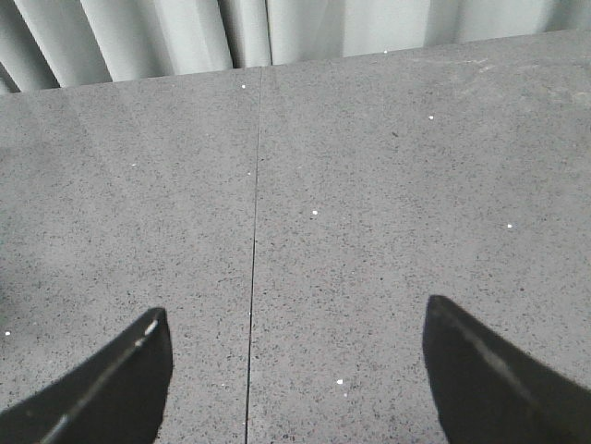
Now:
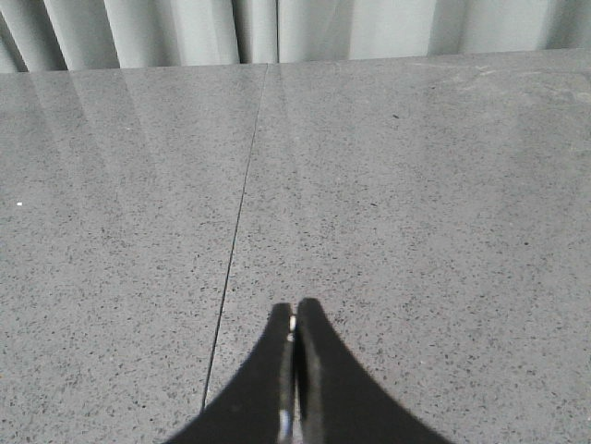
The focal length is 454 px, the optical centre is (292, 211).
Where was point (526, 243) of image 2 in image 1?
[522, 289]
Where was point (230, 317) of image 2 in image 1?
[257, 388]
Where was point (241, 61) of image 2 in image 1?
[234, 66]
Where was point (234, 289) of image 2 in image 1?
[257, 357]
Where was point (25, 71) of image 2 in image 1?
[17, 92]
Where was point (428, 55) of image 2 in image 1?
[425, 47]
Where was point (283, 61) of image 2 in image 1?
[276, 63]
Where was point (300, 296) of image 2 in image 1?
[318, 361]
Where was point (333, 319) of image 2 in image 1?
[349, 385]
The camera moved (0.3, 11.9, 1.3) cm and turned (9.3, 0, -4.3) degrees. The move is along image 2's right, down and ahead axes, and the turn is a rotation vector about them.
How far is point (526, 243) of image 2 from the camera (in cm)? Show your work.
In image 1: (522, 289)
Lens distortion: small
Corrected for the turn = (522, 289) rotated by (-9.3, 0, 4.3) degrees = (523, 386)
Disparity in y = 386 - 243 = 143 px
Pixels from centre = 386 - 211 = 175 px
Depth = (focal length * move down - pixels from centre * move ahead) / disparity = (454 * 11.9 - 175 * 1.3) / 143 = (5402.6 - 227.5) / 143 = 5175.1 / 143 = 36.2 cm
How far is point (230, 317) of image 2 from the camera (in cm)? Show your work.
In image 1: (257, 388)
Lens distortion: small
Corrected for the turn = (257, 388) rotated by (-9.3, 0, 4.3) degrees = (237, 476)
Disparity in y = 476 - 317 = 159 px
Pixels from centre = 476 - 211 = 265 px
Depth = (focal length * move down - pixels from centre * move ahead) / disparity = (454 * 11.9 - 265 * 1.3) / 159 = (5402.6 - 344.5) / 159 = 5058.1 / 159 = 31.8 cm
